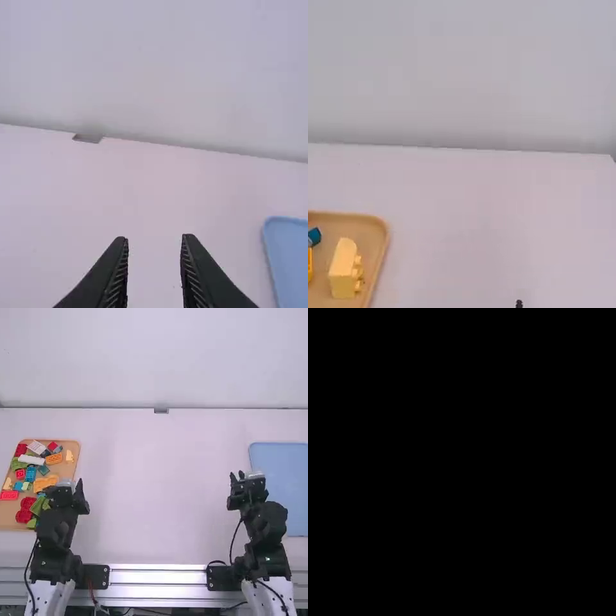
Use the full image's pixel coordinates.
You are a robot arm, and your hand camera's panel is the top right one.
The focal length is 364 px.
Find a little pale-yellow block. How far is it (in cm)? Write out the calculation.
Location: (342, 268)
Endpoints: (345, 237), (345, 298)
Span in pixels = 298 - 237 = 61 px
Real span ≈ 5.6 cm
Distance = focal length * real span / span in pixels = 364 * 5.6 / 61 = 33.4 cm
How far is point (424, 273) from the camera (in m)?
0.360
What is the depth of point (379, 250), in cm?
37.8
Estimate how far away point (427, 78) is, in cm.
52.4
